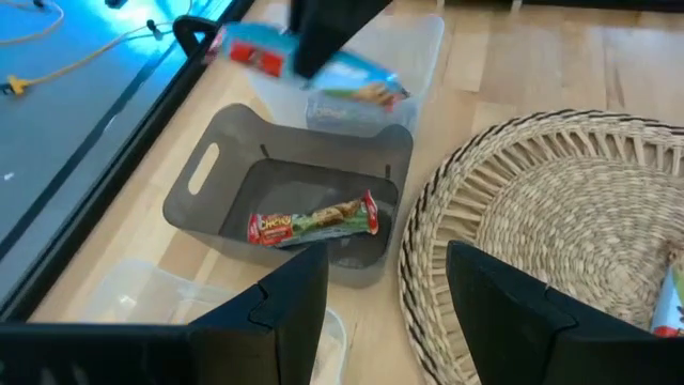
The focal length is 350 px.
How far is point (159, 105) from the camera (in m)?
0.46
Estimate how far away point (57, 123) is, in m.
1.88
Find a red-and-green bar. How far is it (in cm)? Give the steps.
Position in the image: (315, 222)
Endpoints: (247, 230), (379, 211)
Apparent size = √((379 - 247)² + (230 - 211)²) = 133 px
True size ≈ 13.2 cm
Distance = focal length × true size / apparent size = 350 × 13.2 / 133 = 34.7 cm
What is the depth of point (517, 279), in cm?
7.6
